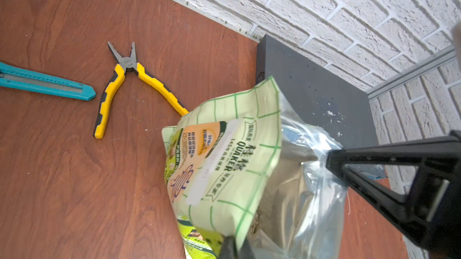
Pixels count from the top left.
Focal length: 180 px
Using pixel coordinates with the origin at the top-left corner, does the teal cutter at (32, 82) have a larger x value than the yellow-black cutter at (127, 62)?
no
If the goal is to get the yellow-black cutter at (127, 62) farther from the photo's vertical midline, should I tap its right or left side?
right
